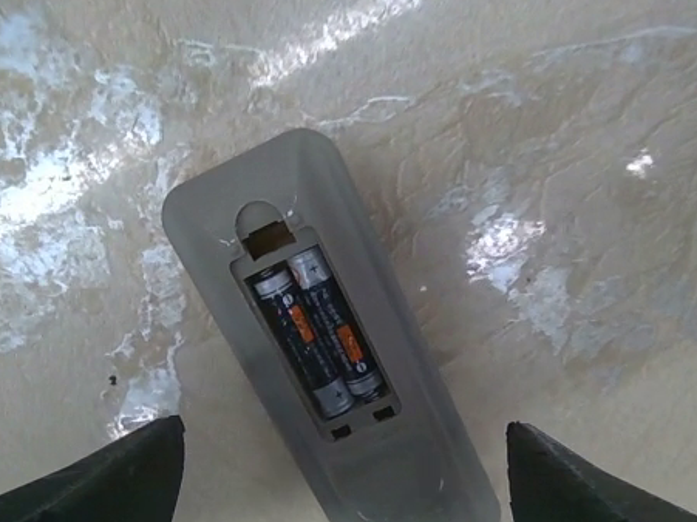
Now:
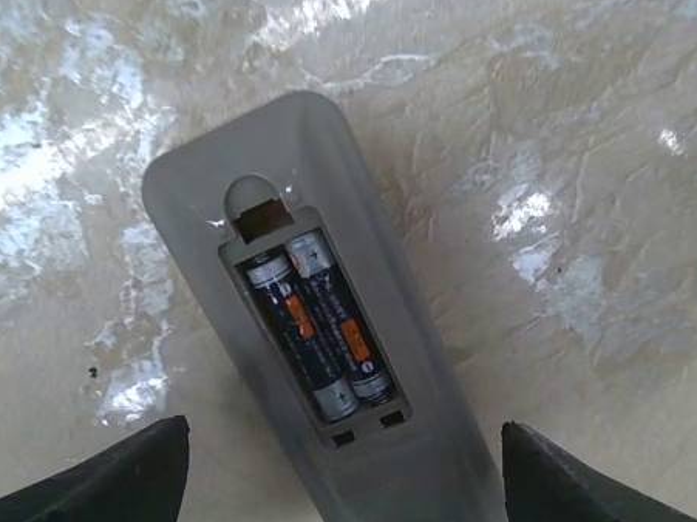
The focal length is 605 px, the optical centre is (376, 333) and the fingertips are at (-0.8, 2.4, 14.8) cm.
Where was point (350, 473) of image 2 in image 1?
[346, 464]
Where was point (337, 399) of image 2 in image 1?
[335, 397]
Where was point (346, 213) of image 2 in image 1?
[341, 233]
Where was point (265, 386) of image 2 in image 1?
[269, 388]
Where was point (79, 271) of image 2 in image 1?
[102, 288]
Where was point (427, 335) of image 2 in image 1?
[415, 340]
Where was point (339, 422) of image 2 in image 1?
[337, 418]
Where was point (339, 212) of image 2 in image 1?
[334, 231]
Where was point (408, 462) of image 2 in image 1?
[399, 453]
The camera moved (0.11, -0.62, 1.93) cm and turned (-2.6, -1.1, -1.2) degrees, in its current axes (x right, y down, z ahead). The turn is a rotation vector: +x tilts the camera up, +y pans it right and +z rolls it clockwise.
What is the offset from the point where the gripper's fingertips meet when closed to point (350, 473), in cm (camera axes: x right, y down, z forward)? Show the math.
Match in image 1: (346, 464)
Lens distortion: small
With the camera's turn undone = (346, 464) rotated by (2.6, 1.1, 1.2) degrees = (355, 435)
Shift in y = 435 - 473 = -38 px
Pixels from centre = 435 - 333 = 102 px
Depth = (focal length * move down - pixels from centre * move ahead) / shift = (605 * (-0.62) - 102 * 1.93) / (-38) = (-375.1 - 196.86) / (-38) = -571.96 / (-38) = 15.1 cm
Right of the camera = (x - centre x) * depth / focal length = (350 - 376) * 15.1 / 605 = -0.6 cm
Down from the camera = (y - centre y) * depth / focal length = (473 - 333) * 15.1 / 605 = 3.5 cm
From the fingertips = (right, down, depth) - fingertips = (-0.6, 3.5, 15.1) - (-0.8, 2.4, 14.8) = (0.2, 1.1, 0.3) cm
If I closed now, would that point be between the fingertips? yes
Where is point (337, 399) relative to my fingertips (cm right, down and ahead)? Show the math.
Match in image 1: (335, 397)
Lens distortion: small
With the camera's turn undone = (335, 397) rotated by (2.6, 1.1, 1.2) degrees = (346, 369)
Shift in y = 369 - 399 = -30 px
Pixels from centre = 369 - 333 = 36 px
Depth = (focal length * move down - pixels from centre * move ahead) / shift = (605 * (-0.62) - 36 * 1.93) / (-30) = (-375.1 - 69.48) / (-30) = -444.58 / (-30) = 14.8 cm
Right of the camera = (x - centre x) * depth / focal length = (337 - 376) * 14.8 / 605 = -1.0 cm
Down from the camera = (y - centre y) * depth / focal length = (399 - 333) * 14.8 / 605 = 1.6 cm
From the fingertips = (right, down, depth) - fingertips = (-1.0, 1.6, 14.8) - (-0.8, 2.4, 14.8) = (-0.2, -0.8, 0.0) cm
If I closed now, would that point be between the fingertips? maybe
